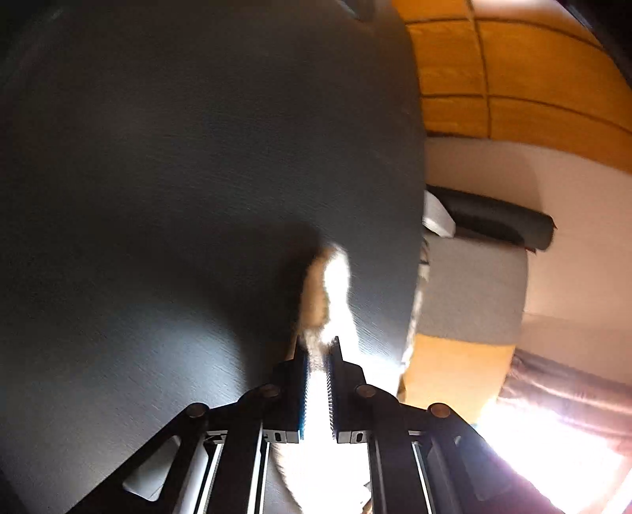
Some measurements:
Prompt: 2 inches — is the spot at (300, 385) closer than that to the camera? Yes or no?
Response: No

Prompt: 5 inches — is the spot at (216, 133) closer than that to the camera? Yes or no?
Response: Yes

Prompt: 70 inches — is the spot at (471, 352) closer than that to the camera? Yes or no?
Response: Yes

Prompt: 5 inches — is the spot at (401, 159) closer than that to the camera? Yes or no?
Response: No

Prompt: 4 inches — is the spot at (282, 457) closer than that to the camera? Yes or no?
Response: No

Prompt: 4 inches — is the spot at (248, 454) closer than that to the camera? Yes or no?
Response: Yes

